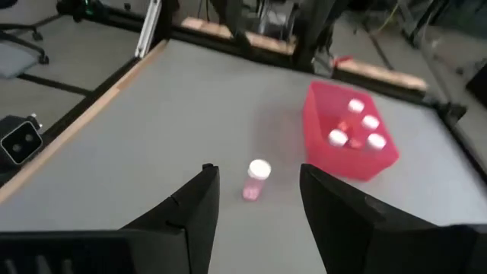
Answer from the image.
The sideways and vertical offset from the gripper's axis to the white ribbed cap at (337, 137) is 13cm right and 8cm down.
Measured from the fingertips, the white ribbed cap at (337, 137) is 30cm away.
